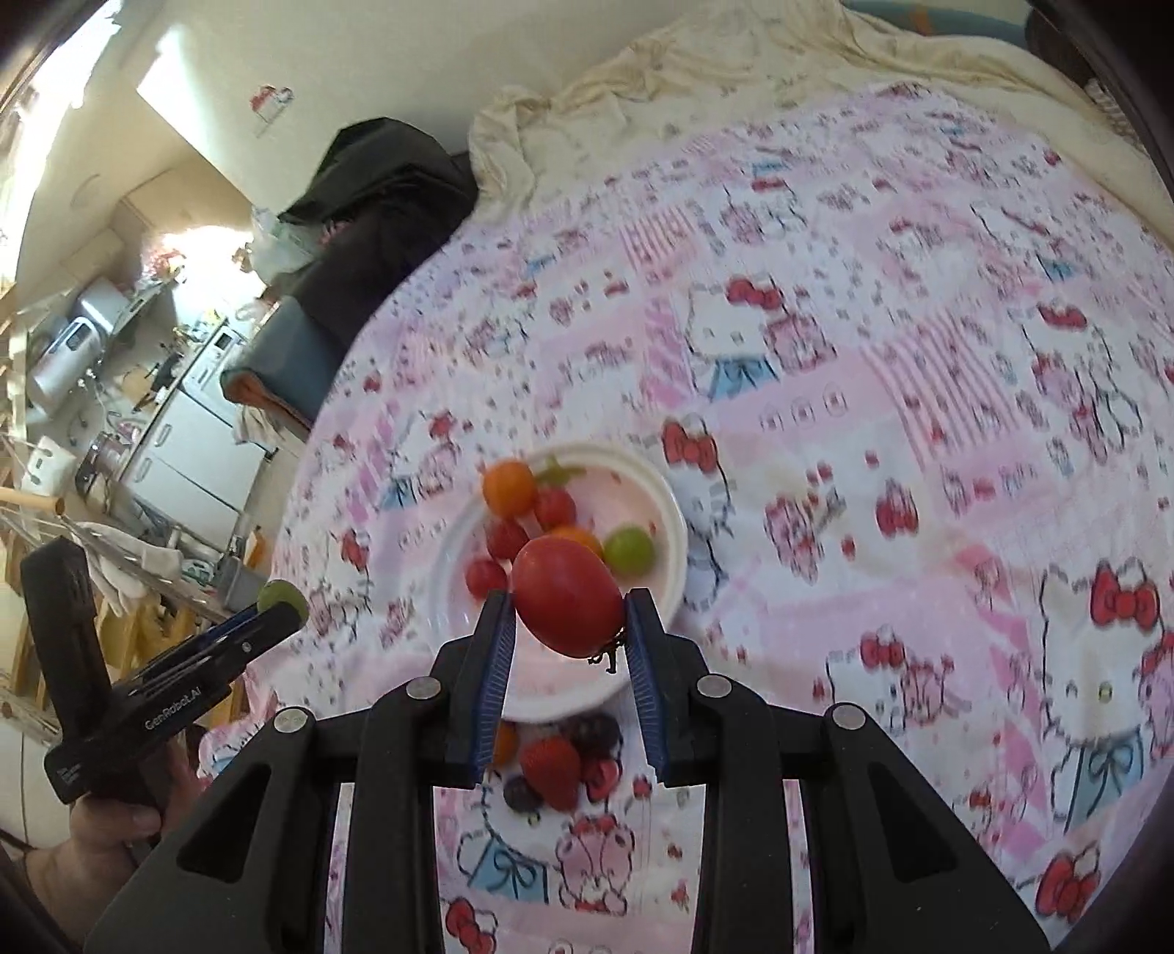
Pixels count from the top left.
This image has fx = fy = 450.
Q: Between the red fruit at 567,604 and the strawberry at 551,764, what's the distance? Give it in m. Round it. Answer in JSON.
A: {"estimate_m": 0.15}
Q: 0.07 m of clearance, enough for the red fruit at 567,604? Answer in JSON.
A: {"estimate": true}
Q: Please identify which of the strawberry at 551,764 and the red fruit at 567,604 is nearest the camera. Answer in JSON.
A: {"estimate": "red fruit"}
